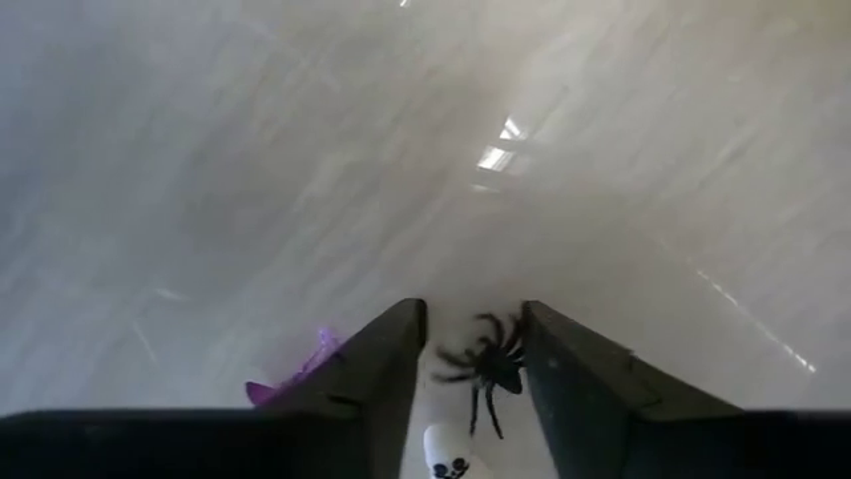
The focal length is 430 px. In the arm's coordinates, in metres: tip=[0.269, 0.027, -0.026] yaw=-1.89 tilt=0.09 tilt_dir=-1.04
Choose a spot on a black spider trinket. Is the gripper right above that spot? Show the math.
Black spider trinket: pixel (486, 366)
Where the gripper would land: (469, 318)
Offset right in the image ≈ 0.001 m
Offset up in the image ≈ -0.003 m
Image right, in the arm's axes = (cos(yaw), sin(yaw)) = (cos(-1.89), sin(-1.89)) = (-0.314, -0.949)
Image up, in the arm's axes = (-sin(yaw), cos(yaw)) = (0.949, -0.314)
Move = offset right × image right + offset up × image up = 0.001 × (-0.314, -0.949) + (-0.003) × (0.949, -0.314) = (-0.003, 0.000) m
Goal = tip + move = (0.269, 0.027) + (-0.003, 0.000) = (0.266, 0.027) m
Length of the move = √((-0.003)² + 0.000²) = 0.003 m
Lined up (within 0.02 m)? 0.003 < 0.02, so yes
